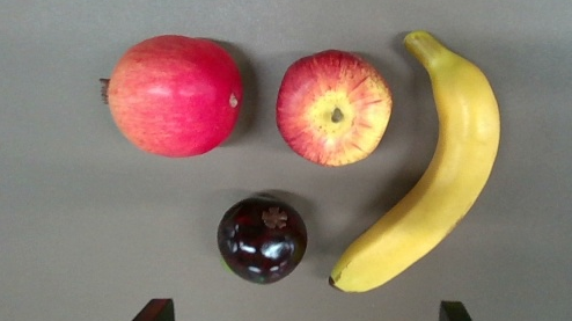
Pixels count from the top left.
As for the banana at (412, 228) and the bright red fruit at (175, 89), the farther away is the banana.
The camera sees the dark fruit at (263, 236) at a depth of 293 mm.
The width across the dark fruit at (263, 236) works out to 58 mm.
